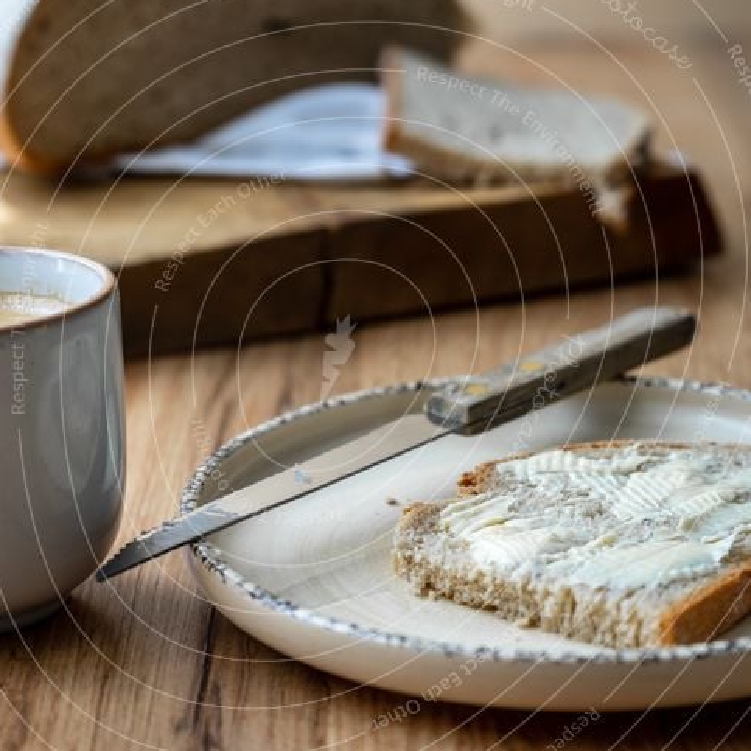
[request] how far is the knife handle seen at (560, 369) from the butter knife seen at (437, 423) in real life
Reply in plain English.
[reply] Around 49 millimetres, point to point.
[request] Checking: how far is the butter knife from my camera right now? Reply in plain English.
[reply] Roughly 695 millimetres.
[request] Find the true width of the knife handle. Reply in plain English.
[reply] Looks like 17 millimetres.
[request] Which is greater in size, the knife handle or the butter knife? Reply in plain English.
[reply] The butter knife, by longest dimension.
